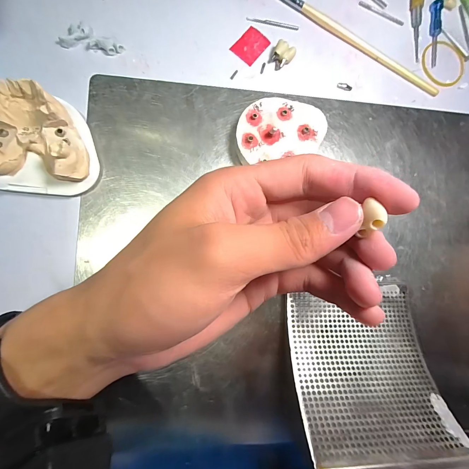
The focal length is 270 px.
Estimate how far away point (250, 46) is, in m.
0.212
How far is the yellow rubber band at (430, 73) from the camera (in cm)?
23.8
